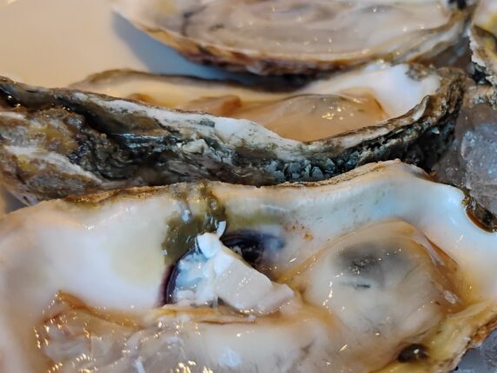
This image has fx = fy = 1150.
What is the depth value of the raw oyster at x=292, y=16?
From the look of it, the raw oyster at x=292, y=16 is 0.297 m from the camera.
